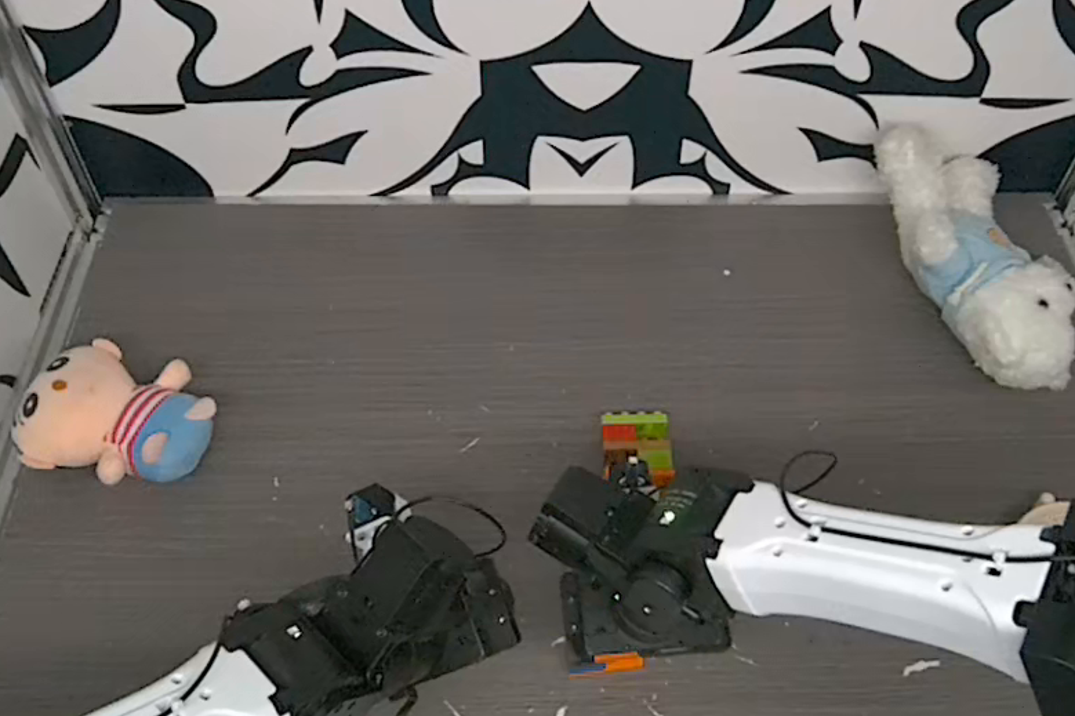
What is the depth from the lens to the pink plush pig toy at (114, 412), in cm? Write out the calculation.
Actual size ≈ 18.5 cm
Edge pixels: (13, 390), (215, 433)
Apparent size = √((215 - 13)² + (433 - 390)²) = 207 px
Focal length ≈ 1050 px
Depth = focal length · actual size / apparent size = 1050 · 18.5 / 207 = 93.8 cm
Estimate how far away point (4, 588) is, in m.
0.95
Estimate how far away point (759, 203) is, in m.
1.26
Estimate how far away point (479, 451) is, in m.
1.02
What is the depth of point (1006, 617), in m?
0.48
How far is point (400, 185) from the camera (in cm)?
125.1
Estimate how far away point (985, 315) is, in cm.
101.7
